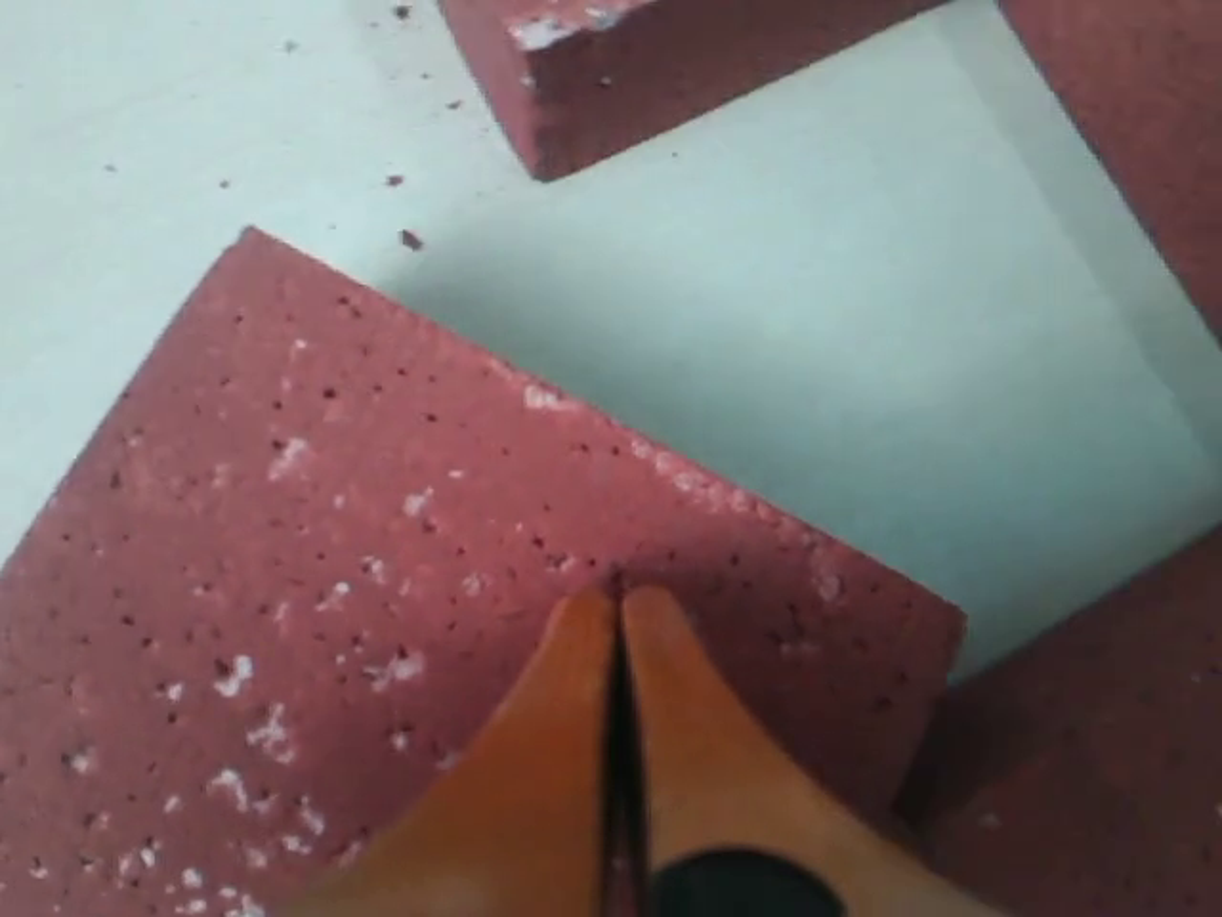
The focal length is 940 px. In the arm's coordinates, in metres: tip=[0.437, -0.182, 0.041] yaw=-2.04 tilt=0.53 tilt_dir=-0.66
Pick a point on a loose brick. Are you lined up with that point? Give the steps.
Loose brick: pixel (384, 633)
Where the gripper would land: (584, 635)
Offset right in the picture ≈ -0.030 m
Offset up in the picture ≈ 0.004 m
Picture right, in the arm's axes = (cos(yaw), sin(yaw)) = (cos(-2.04), sin(-2.04)) = (-0.452, -0.892)
Picture up, in the arm's axes = (-sin(yaw), cos(yaw)) = (0.892, -0.452)
Move = offset right · picture right + offset up · picture up = -0.030 · (-0.452, -0.892) + 0.004 · (0.892, -0.452) = (0.017, 0.025) m
Goal = tip + move = (0.437, -0.182) + (0.017, 0.025) = (0.454, -0.157) m
Length of the move = √(0.017² + 0.025²) = 0.030 m
Lined up (within 0.02 m)? 0.030 ≥ 0.02, so no
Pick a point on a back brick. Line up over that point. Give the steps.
Back brick: pixel (650, 58)
Where the gripper would land: (584, 635)
Offset right in the picture ≈ 0.009 m
Offset up in the picture ≈ 0.100 m
Picture right, in the arm's axes = (cos(yaw), sin(yaw)) = (cos(-2.04), sin(-2.04)) = (-0.452, -0.892)
Picture up, in the arm's axes = (-sin(yaw), cos(yaw)) = (0.892, -0.452)
Move = offset right · picture right + offset up · picture up = 0.009 · (-0.452, -0.892) + 0.100 · (0.892, -0.452) = (0.085, -0.053) m
Goal = tip + move = (0.437, -0.182) + (0.085, -0.053) = (0.522, -0.235) m
Length of the move = √(0.085² + (-0.053)²) = 0.100 m
Already lined up (within 0.02 m)? 0.100 ≥ 0.02, so no
